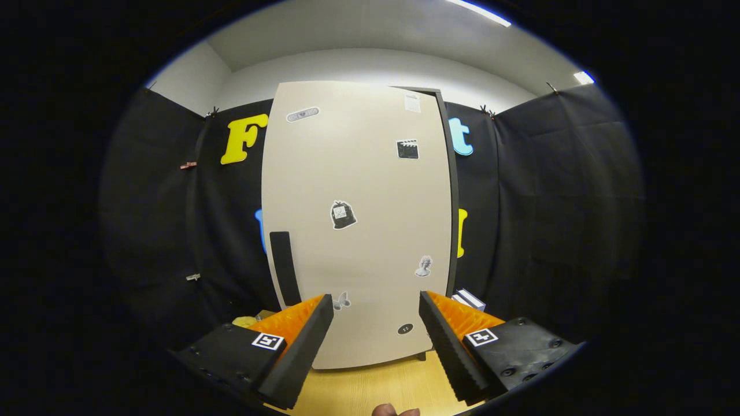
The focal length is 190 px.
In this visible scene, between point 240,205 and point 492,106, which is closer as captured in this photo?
point 240,205

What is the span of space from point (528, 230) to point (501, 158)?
1.771 ft

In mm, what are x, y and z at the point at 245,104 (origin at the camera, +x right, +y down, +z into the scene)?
(-705, -696, 675)

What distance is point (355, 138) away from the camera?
297 millimetres

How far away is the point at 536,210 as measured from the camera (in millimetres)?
737

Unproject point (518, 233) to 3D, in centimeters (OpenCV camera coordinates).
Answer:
(83.3, 12.1, 86.7)

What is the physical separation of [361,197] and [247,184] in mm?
707

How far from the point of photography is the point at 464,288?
1.00 m

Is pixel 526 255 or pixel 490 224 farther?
pixel 490 224

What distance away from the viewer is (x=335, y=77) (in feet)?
2.72

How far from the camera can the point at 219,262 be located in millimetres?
676

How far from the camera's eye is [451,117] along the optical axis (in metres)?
0.92

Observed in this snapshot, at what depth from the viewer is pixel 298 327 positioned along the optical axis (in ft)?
0.30

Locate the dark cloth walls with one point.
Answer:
(555, 202)

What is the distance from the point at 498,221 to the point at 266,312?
1.43 m

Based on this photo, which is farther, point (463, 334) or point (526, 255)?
point (526, 255)

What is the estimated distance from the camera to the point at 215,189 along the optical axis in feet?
2.23

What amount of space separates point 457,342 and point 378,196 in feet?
0.89

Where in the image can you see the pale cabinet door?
(358,219)
